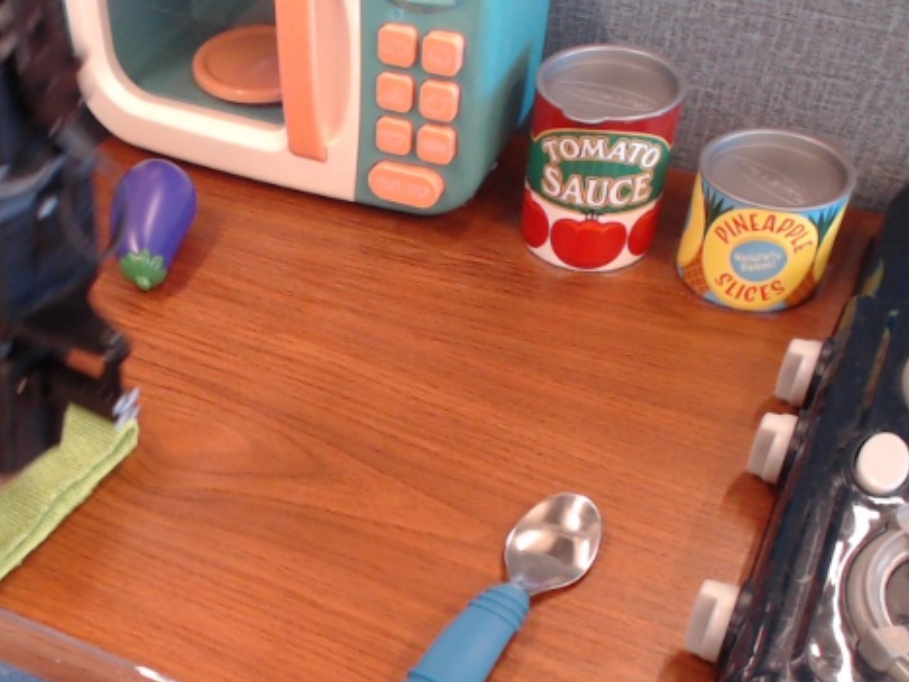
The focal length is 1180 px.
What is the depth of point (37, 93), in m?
0.323
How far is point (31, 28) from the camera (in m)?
0.309
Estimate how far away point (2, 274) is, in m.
0.351
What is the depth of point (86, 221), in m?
0.375
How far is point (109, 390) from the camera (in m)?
0.364
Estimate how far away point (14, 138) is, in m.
0.330
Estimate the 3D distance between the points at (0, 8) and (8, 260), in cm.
7.2
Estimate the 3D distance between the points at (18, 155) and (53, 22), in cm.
3.8
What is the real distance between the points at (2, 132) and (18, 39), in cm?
2.6
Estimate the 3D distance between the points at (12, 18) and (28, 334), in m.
0.091
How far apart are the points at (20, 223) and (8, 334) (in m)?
0.048
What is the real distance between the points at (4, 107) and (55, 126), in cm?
1.9
